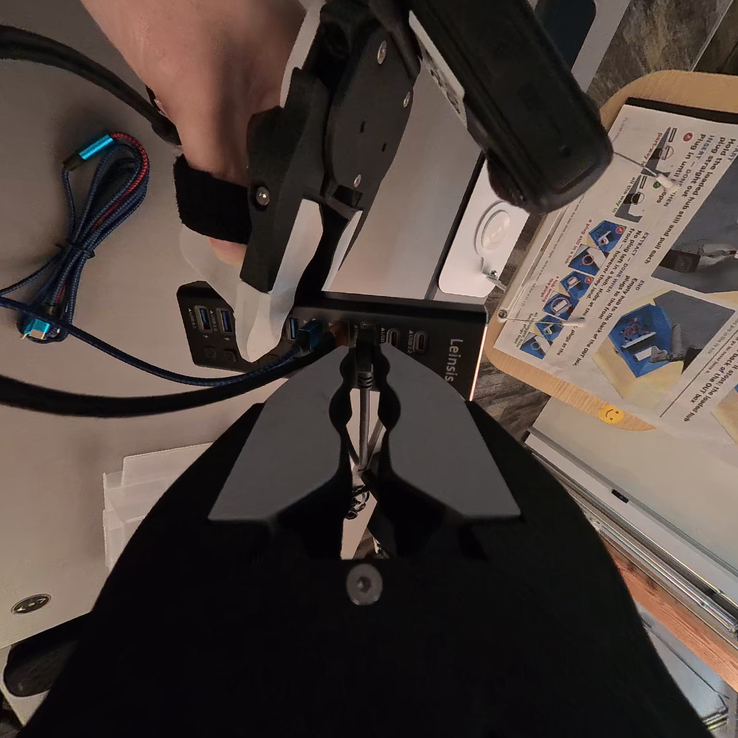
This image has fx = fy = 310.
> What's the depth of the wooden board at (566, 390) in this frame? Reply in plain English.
It's roughly 41.0 cm from the lens.
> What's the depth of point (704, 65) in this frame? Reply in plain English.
It's roughly 193.1 cm from the lens.
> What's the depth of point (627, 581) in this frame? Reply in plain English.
It's roughly 223.7 cm from the lens.
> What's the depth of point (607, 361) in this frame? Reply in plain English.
It's roughly 37.6 cm from the lens.
